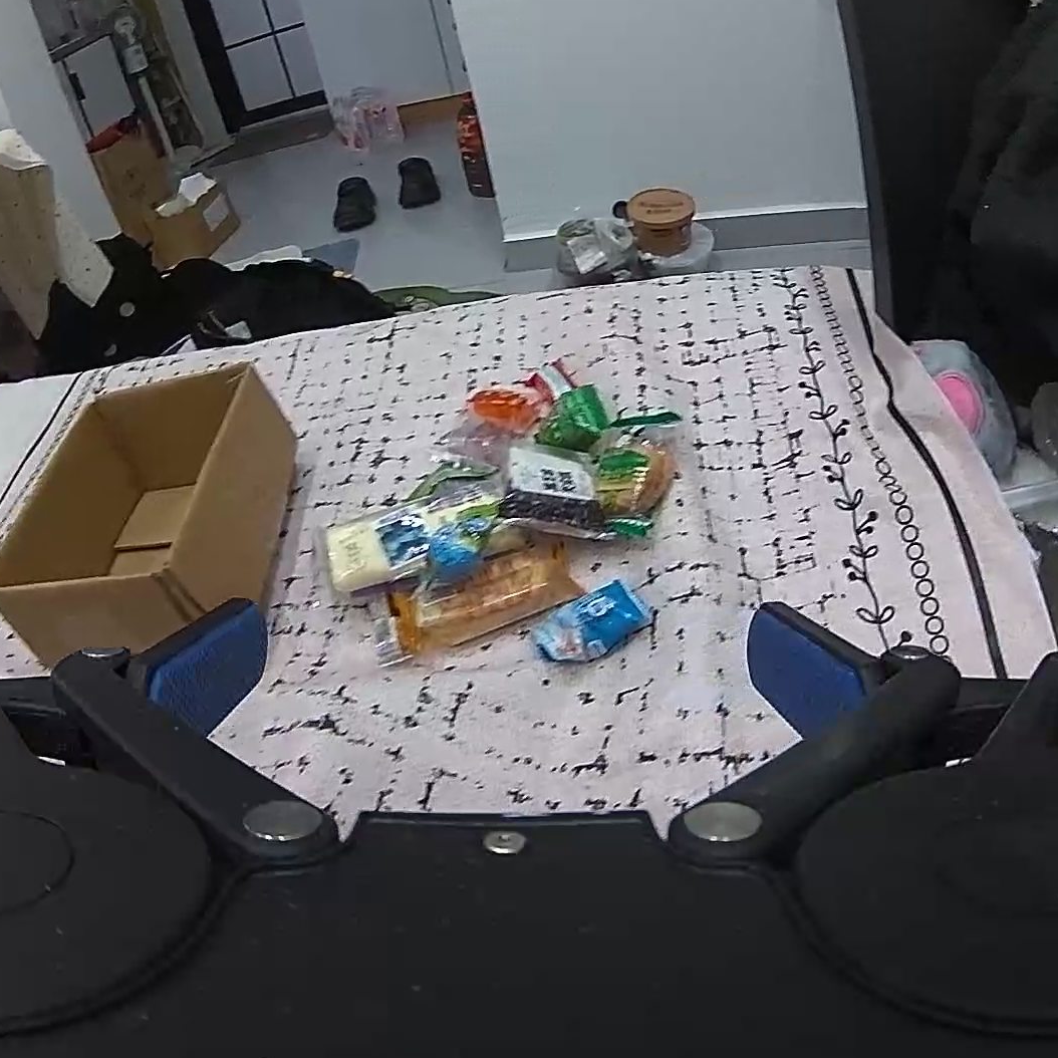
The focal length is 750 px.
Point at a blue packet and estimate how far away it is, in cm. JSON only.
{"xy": [591, 619], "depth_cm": 38.2}
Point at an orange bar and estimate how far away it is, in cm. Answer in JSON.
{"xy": [484, 595], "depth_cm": 40.5}
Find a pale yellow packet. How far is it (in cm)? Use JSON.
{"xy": [371, 550], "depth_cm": 42.9}
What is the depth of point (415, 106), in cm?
260.0
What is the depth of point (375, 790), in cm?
31.4
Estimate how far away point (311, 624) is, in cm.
44.5
